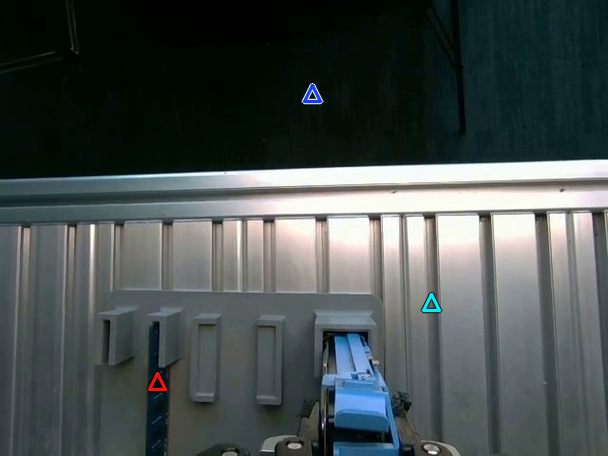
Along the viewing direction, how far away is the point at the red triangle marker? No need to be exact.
Its depth is about 25 centimeters.

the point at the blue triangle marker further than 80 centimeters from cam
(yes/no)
yes

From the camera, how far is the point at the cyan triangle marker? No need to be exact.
About 27 centimeters.

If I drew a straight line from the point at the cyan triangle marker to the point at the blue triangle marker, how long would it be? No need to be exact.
Straight line: 90 centimeters.

